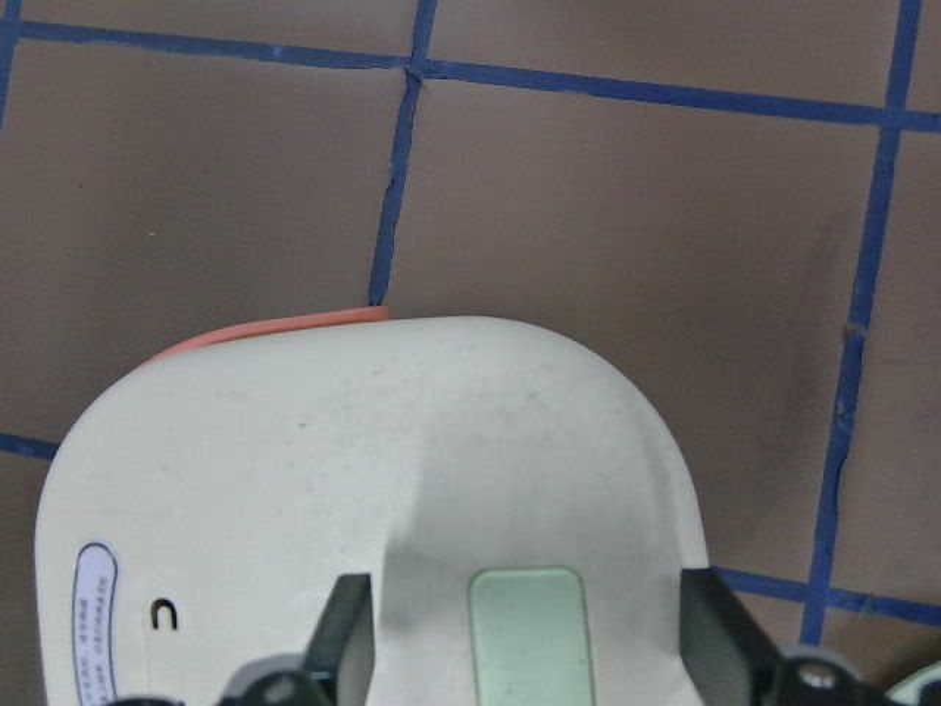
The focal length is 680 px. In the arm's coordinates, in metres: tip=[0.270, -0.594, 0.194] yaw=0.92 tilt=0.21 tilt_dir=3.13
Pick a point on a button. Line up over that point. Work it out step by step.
Button: pixel (530, 633)
Where the gripper would land: (527, 593)
Gap right in the image ≈ 0.000 m
Gap up in the image ≈ -0.010 m
Image right, in the arm's axes = (cos(yaw), sin(yaw)) = (cos(0.92), sin(0.92)) = (0.606, 0.796)
Image up, in the arm's axes = (-sin(yaw), cos(yaw)) = (-0.796, 0.606)
Move = gap right * image right + gap up * image up = 0.000 * (0.606, 0.796) + (-0.010) * (-0.796, 0.606) = (0.008, -0.006) m
Goal = tip + move = (0.270, -0.594) + (0.008, -0.006) = (0.278, -0.600) m
Length of the move = sqrt(0.008^2 + (-0.006)^2) = 0.010 m
Lined up before moving (within 0.02 m)? 0.010 < 0.02, so yes
